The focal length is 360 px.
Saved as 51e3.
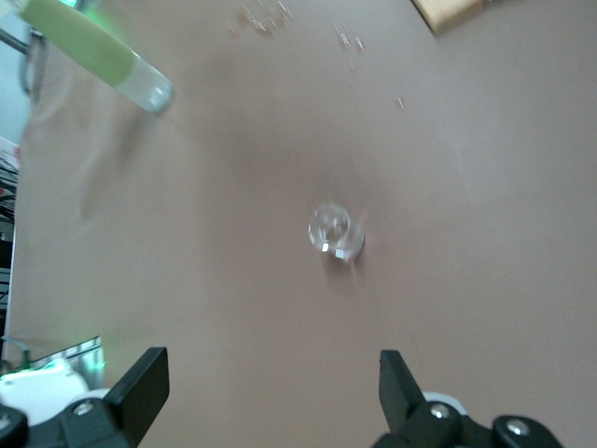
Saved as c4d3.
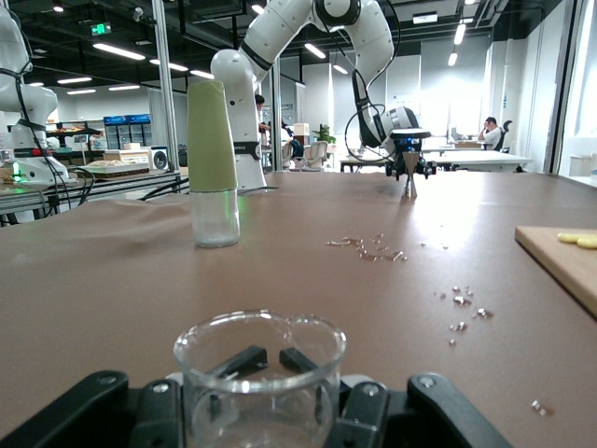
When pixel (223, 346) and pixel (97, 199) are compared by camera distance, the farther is pixel (97, 199).
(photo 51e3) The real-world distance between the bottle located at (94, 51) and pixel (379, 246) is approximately 20.0 inches.
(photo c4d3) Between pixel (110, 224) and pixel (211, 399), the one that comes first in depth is pixel (211, 399).
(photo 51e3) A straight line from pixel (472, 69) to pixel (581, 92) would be 4.5 inches long.
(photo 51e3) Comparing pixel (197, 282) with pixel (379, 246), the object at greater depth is pixel (197, 282).
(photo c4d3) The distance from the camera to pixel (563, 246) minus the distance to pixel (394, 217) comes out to -11.0 inches.
